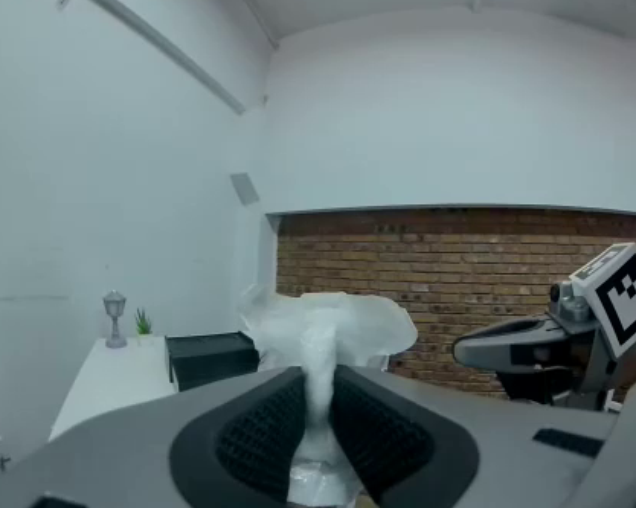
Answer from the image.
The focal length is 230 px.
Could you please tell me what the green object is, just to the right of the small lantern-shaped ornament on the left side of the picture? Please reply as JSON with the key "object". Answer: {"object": "a small potted plant"}
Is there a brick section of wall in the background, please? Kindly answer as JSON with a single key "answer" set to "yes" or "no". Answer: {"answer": "yes"}
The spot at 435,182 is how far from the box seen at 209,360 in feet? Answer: 5 ft
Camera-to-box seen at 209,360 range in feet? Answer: 2 ft
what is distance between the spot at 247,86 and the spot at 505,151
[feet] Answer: 6 ft
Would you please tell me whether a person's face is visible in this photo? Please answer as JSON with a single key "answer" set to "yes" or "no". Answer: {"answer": "no"}
